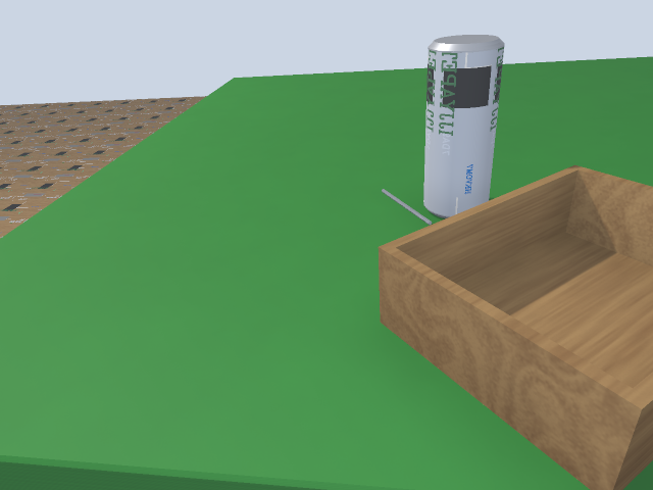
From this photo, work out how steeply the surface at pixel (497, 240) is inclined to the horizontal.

Approximately 90°

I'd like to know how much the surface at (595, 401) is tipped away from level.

Approximately 90°

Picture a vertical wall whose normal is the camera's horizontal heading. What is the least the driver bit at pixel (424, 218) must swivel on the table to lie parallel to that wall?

Approximately 67°

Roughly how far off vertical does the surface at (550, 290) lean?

Approximately 90°

